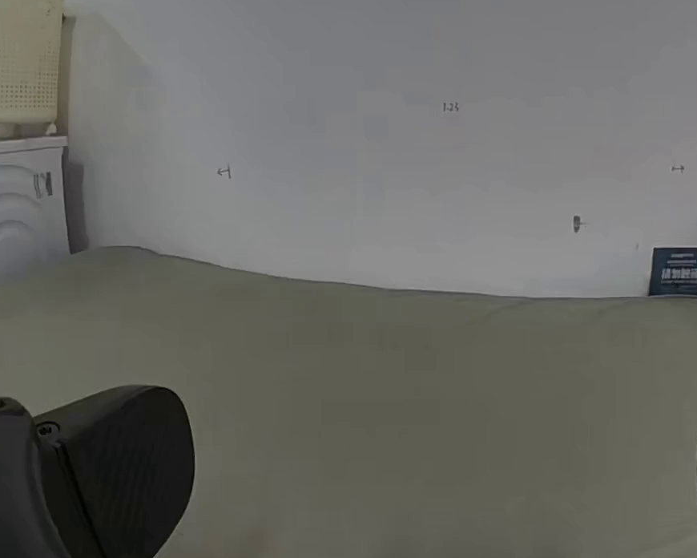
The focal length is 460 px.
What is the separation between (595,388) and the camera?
65.0 centimetres

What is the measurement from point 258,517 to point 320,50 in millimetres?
1040

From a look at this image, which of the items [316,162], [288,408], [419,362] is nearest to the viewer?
[288,408]

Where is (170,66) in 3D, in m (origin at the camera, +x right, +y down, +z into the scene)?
(-0.568, -0.596, 1.225)

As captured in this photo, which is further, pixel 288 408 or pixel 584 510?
pixel 288 408

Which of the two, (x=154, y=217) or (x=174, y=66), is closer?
(x=174, y=66)

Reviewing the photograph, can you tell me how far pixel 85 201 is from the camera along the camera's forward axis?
1471 millimetres

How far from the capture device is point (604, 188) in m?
0.980

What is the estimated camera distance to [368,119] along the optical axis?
3.599ft

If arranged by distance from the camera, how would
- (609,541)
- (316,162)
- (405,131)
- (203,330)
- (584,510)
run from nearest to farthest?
(609,541) → (584,510) → (203,330) → (405,131) → (316,162)

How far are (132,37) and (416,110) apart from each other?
964 mm

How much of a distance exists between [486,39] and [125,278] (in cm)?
111.4

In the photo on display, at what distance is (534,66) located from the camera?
93.8 centimetres

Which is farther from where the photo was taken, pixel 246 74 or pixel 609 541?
pixel 246 74

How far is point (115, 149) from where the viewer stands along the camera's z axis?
1368 mm

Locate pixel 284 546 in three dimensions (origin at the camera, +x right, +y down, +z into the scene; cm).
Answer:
(-7.7, 27.6, 42.9)

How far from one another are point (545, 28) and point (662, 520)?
103.7 cm

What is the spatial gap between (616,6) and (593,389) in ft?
2.955

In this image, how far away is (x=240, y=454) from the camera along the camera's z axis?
0.565m

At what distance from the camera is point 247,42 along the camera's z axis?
1131 millimetres

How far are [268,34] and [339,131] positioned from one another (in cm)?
34.1

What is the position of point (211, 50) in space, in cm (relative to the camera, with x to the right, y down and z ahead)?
(-42.3, -62.2, 117.0)

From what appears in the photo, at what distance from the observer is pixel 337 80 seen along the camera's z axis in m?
1.089
